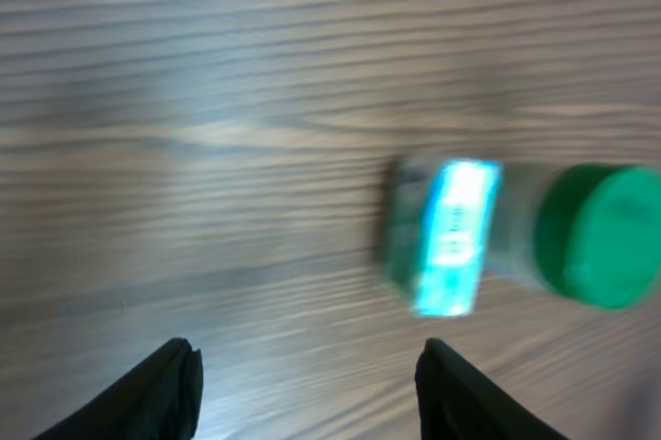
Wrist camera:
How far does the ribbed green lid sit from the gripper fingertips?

0.156 meters.

